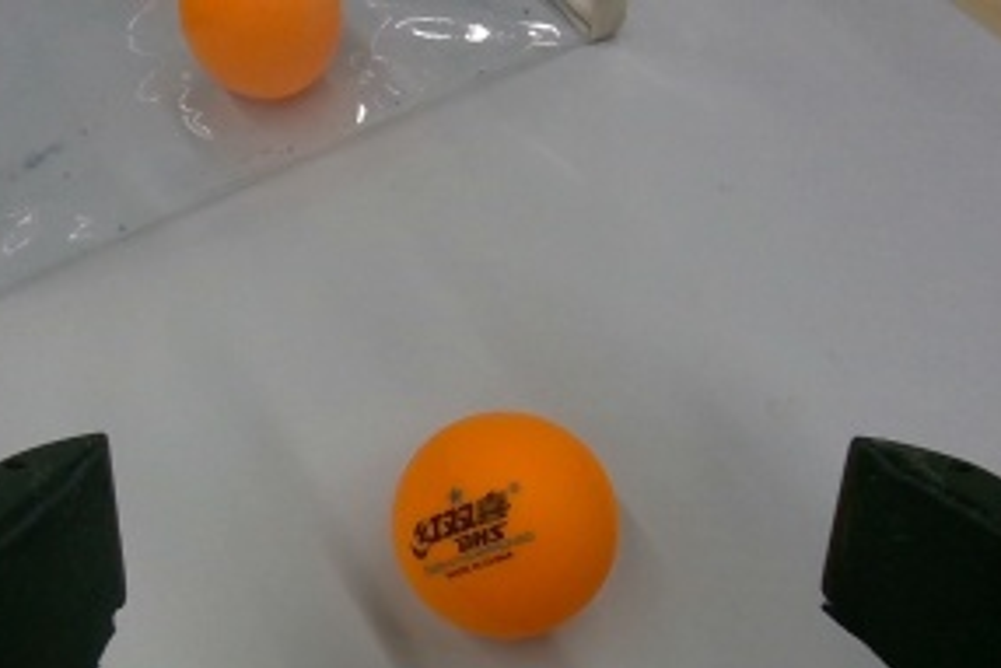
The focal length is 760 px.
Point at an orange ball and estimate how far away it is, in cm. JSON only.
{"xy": [505, 498], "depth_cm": 11.8}
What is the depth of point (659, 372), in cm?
17.2
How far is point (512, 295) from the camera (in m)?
0.180
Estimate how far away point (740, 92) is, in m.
0.211
